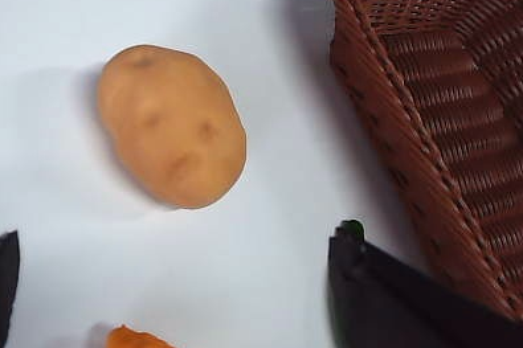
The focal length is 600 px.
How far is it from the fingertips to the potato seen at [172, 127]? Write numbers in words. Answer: One hundred sixty millimetres.
